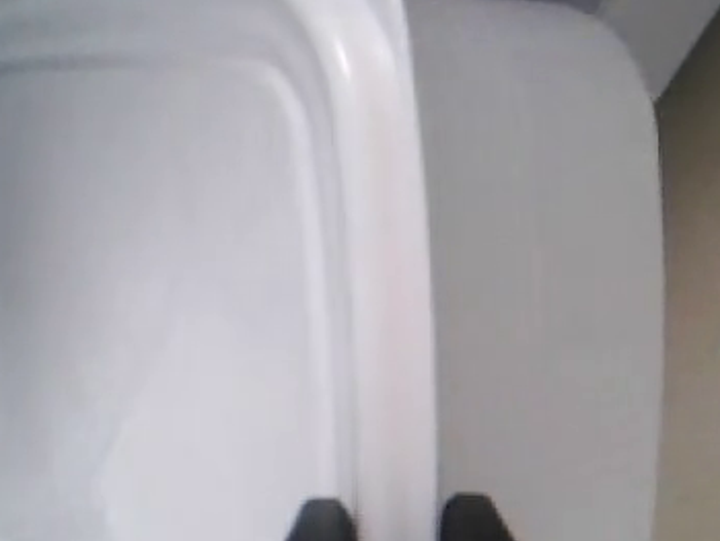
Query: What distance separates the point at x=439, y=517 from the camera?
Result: 11.1 centimetres
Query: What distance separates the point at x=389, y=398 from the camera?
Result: 10.8 centimetres
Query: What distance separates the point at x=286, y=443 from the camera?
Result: 12.8 centimetres
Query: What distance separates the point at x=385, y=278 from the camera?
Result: 10.8 centimetres
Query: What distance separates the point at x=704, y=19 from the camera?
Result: 21.9 centimetres
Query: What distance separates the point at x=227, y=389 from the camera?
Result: 14.1 centimetres
